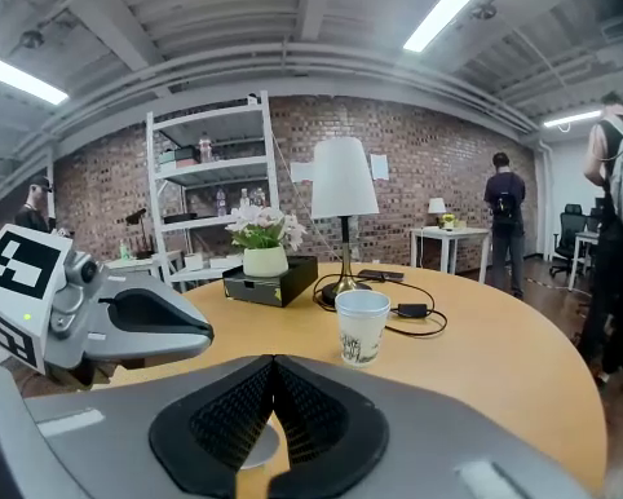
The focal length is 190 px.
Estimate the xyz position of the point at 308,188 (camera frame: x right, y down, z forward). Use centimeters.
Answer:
(-2.4, -64.2, 200.8)

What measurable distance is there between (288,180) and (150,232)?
1.644 m

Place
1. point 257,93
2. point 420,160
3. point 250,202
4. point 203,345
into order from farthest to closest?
point 420,160 > point 257,93 > point 250,202 > point 203,345

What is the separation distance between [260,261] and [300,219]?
1585 mm

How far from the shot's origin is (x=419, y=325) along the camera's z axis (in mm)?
347

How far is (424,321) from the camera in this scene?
359 mm

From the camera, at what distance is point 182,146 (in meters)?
1.619

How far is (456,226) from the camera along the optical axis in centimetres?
226.9

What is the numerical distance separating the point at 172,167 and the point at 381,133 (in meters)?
2.192

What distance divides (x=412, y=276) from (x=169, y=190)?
2.262 metres

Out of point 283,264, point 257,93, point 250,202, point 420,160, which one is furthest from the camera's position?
point 420,160

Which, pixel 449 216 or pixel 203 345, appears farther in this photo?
pixel 449 216

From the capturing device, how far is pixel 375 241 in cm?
224.6

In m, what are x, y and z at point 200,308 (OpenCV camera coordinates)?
(-0.291, 0.158, 0.451)

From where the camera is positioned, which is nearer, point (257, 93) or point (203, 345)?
point (203, 345)

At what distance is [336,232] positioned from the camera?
2136 mm

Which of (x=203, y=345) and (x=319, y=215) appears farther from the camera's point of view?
(x=319, y=215)

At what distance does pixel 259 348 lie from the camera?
29.8 cm

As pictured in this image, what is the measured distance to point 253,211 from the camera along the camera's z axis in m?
0.484

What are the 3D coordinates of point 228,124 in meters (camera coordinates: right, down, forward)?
(-0.663, -1.070, 1.395)

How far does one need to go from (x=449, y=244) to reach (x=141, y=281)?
3150mm

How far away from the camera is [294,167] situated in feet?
6.394

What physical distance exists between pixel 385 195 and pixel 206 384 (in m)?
2.411
